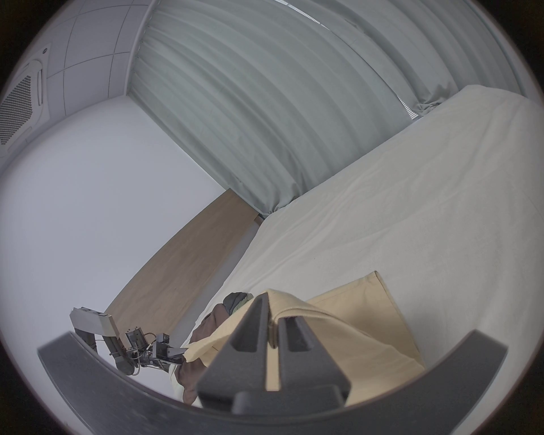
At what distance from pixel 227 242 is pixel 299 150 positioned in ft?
2.936

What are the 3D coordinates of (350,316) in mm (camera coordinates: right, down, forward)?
(156, 195, 235)

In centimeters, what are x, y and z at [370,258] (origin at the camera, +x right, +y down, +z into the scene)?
(23.7, 9.7, 30.1)

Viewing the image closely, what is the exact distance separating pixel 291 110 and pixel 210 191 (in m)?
0.990

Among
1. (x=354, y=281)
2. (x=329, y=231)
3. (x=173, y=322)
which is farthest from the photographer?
(x=173, y=322)

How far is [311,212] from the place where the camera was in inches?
30.36

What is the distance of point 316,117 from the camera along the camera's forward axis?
789 mm

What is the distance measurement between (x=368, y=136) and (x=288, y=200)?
0.774 m

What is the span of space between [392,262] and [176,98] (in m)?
1.798

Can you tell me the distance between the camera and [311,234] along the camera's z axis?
0.604 meters

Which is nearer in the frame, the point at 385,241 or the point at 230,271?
the point at 385,241

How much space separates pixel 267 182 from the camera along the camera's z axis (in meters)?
1.246

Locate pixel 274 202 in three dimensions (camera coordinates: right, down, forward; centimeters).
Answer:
(3.3, -14.0, 134.2)

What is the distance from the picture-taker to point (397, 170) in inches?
16.96

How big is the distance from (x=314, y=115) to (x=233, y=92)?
2.045 feet

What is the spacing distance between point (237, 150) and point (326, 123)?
0.724 metres

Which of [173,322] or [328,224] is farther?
[173,322]

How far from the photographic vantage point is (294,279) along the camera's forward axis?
1.524 feet

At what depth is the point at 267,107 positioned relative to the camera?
2.787 feet

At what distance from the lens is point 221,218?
1.228 meters

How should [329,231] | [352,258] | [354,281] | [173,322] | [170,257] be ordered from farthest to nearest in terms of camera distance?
[170,257]
[173,322]
[329,231]
[352,258]
[354,281]

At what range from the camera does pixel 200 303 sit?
846 mm

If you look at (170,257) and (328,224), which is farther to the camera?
(170,257)
